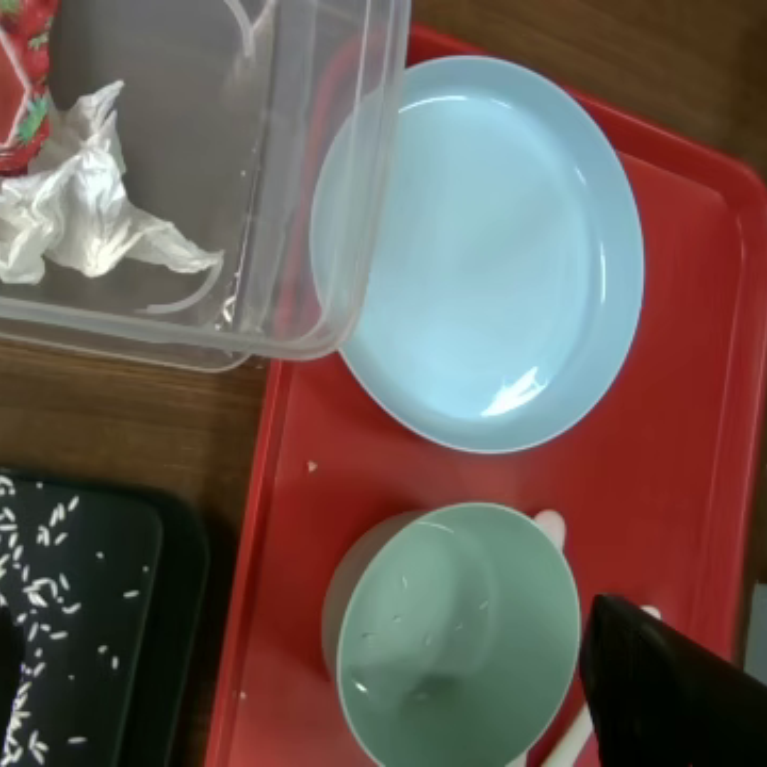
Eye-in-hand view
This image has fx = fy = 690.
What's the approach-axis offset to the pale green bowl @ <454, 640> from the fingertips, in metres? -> ~0.176 m.
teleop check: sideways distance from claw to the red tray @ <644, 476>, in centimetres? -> 19.1 cm to the right.
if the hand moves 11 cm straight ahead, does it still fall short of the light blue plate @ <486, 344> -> Yes.
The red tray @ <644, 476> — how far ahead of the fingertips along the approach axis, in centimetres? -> ~25.2 cm.
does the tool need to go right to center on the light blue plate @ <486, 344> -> Yes.
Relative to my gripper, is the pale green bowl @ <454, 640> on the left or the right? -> Right.
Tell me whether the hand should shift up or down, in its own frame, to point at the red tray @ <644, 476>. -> Down.
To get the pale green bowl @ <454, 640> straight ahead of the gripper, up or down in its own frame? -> Down.
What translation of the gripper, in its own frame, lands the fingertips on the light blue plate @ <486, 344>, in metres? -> 0.091 m to the right, 0.060 m down, 0.246 m forward.
